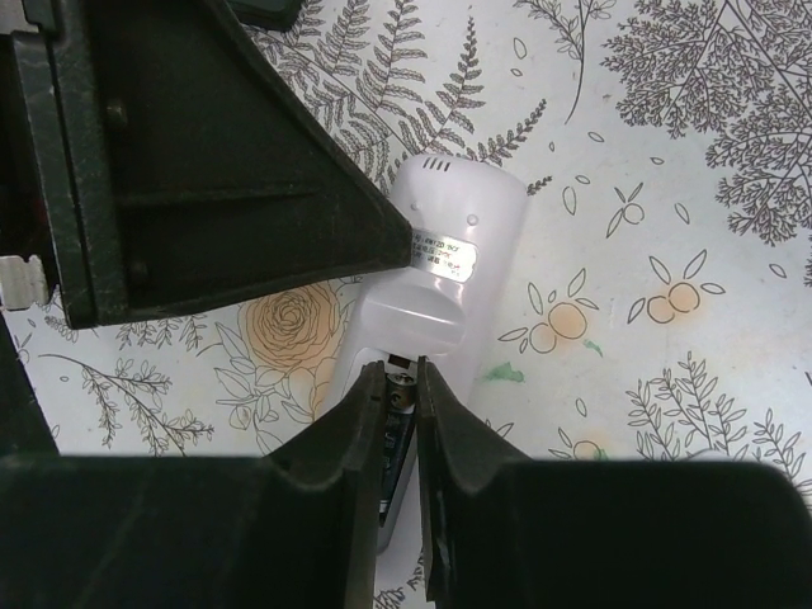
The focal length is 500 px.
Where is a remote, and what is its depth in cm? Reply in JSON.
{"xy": [444, 273], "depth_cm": 15.2}
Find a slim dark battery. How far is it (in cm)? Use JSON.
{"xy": [397, 412], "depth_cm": 14.9}
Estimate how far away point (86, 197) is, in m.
0.084
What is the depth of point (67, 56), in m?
0.077
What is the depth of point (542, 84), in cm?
17.5
